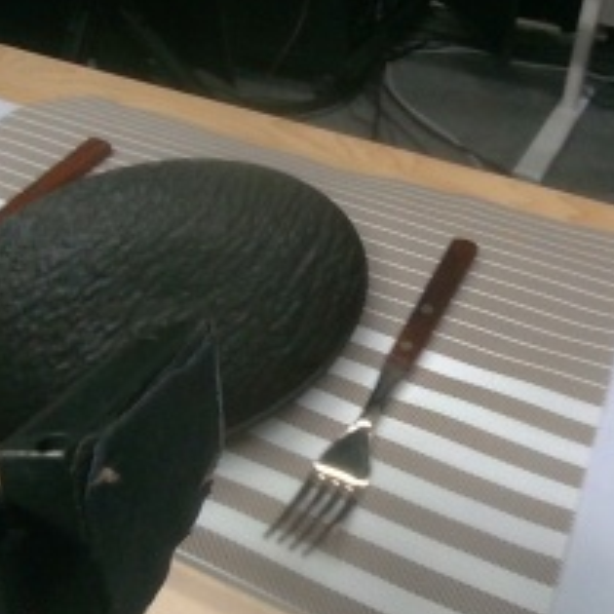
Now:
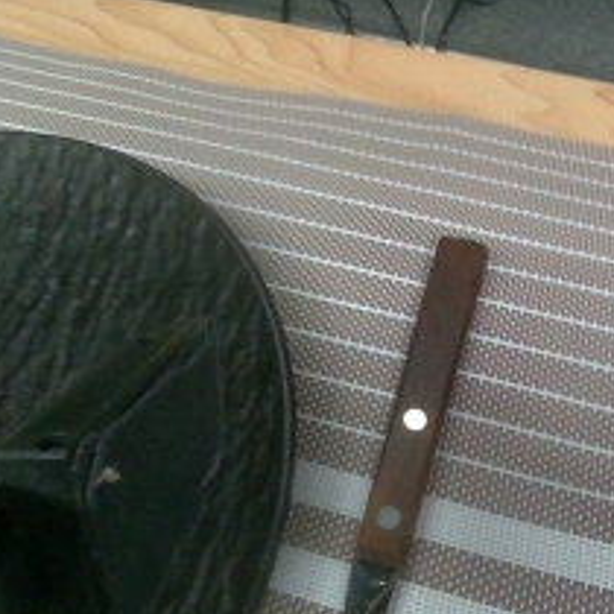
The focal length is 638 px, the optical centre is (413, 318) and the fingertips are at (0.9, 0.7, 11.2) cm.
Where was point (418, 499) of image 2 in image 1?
[421, 347]
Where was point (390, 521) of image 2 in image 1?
[406, 347]
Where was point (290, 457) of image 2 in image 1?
[357, 319]
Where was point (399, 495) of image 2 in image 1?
[414, 338]
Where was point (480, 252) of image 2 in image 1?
[473, 251]
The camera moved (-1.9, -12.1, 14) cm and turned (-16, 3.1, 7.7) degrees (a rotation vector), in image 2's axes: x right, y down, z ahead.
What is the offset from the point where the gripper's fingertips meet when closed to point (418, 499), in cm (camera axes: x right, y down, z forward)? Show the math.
In image 1: (421, 347)
Lens distortion: small
Corrected for the turn = (421, 347) rotated by (16, -3.1, -7.7) degrees = (378, 167)
Parallax in y = 167 - 499 = -332 px
Pixels from centre = 167 - 318 = -151 px
Depth = (focal length * move down - pixels from centre * move ahead) / parallax = (638 * (-12.1) - (-151) * 14) / (-332) = (-7719.8 - (-2114)) / (-332) = -5605.8 / (-332) = 16.9 cm
Right of the camera = (x - centre x) * depth / focal length = (418 - 413) * 16.9 / 638 = 0.1 cm
Down from the camera = (y - centre y) * depth / focal length = (499 - 318) * 16.9 / 638 = 4.8 cm
Offset = (right, down, depth) - fingertips = (0.1, 4.8, 16.9) - (0.9, 0.7, 11.2) = (-0.8, 4.1, 5.7) cm
Between the fingers? no
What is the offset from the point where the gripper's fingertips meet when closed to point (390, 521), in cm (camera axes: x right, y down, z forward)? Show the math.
In image 1: (406, 347)
Lens distortion: small
Corrected for the turn = (406, 347) rotated by (16, -3.1, -7.7) degrees = (362, 170)
Parallax in y = 170 - 521 = -351 px
Pixels from centre = 170 - 318 = -148 px
Depth = (focal length * move down - pixels from centre * move ahead) / parallax = (638 * (-12.1) - (-148) * 14) / (-351) = (-7719.8 - (-2072)) / (-351) = -5647.8 / (-351) = 16.1 cm
Right of the camera = (x - centre x) * depth / focal length = (390 - 413) * 16.1 / 638 = -0.6 cm
Down from the camera = (y - centre y) * depth / focal length = (521 - 318) * 16.1 / 638 = 5.1 cm
Offset = (right, down, depth) - fingertips = (-0.6, 5.1, 16.1) - (0.9, 0.7, 11.2) = (-1.5, 4.4, 4.9) cm
Between the fingers? no
